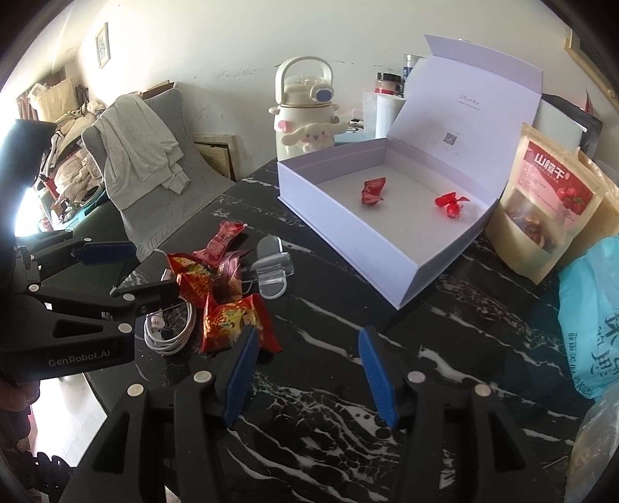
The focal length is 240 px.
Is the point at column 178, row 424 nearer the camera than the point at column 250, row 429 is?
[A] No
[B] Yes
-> B
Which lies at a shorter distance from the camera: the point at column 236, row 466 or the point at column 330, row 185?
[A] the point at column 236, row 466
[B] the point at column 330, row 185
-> A
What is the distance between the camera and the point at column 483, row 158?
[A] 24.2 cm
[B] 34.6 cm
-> A
